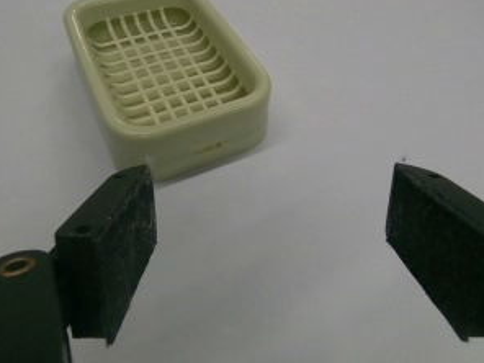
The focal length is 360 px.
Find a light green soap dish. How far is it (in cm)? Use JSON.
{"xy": [179, 84], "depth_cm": 19.6}
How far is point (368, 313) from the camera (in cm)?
14.6
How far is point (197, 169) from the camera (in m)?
0.183
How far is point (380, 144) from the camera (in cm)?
20.2
